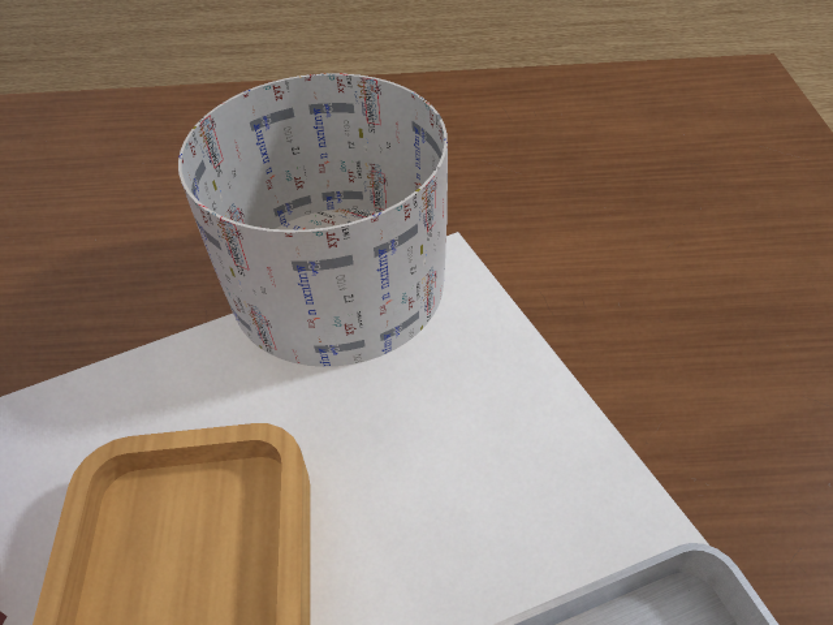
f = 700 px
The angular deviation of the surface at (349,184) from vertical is 3 deg.
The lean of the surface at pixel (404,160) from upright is 1 deg.
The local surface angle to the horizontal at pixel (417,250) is 89 deg.
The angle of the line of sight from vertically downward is 42 deg.
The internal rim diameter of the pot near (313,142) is 0.120 m.
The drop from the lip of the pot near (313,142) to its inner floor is 0.087 m.
